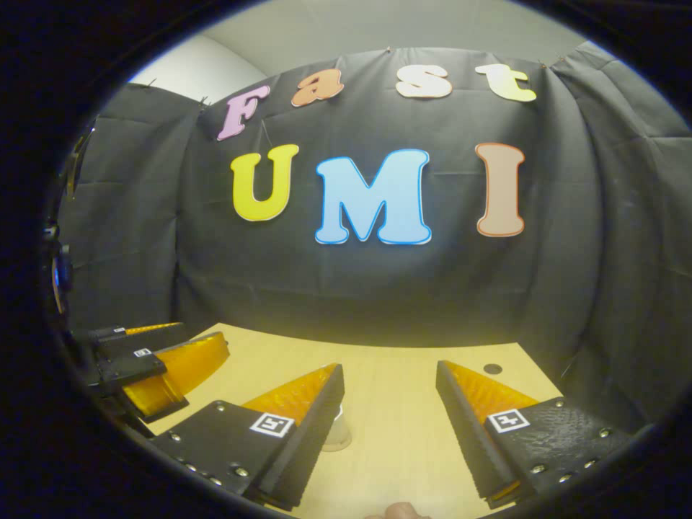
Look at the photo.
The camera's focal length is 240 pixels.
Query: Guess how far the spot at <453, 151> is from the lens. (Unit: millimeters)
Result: 529
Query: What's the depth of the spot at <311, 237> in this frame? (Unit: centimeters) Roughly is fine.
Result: 73
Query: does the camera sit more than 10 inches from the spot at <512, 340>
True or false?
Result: true
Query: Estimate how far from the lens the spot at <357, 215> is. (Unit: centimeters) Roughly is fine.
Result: 66
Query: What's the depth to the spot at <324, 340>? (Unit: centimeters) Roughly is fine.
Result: 75
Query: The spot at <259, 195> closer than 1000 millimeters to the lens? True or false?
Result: true
